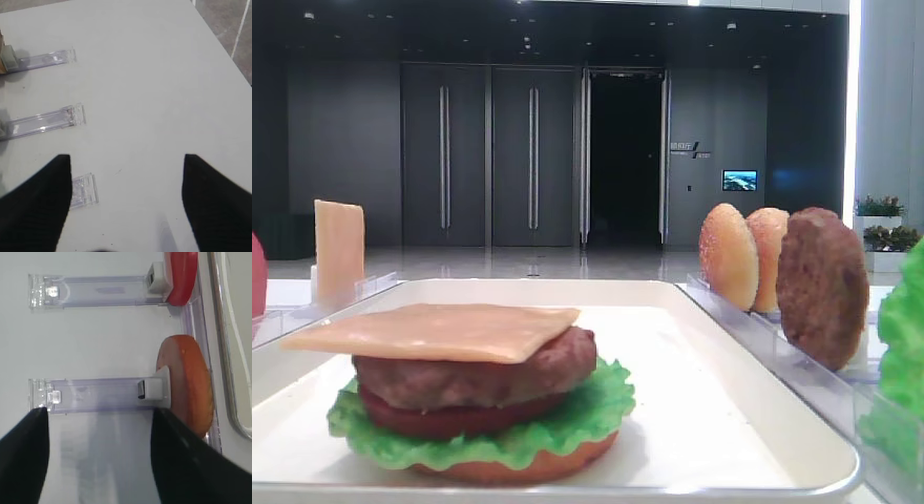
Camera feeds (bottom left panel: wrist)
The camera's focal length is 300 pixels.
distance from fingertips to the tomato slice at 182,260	19 centimetres
